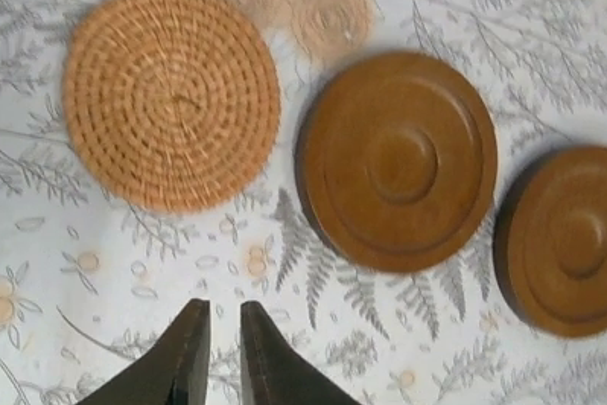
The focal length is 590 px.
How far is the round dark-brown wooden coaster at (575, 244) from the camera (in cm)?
32.8
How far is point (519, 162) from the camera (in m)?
0.321
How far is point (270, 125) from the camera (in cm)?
27.1
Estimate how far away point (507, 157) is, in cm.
31.9
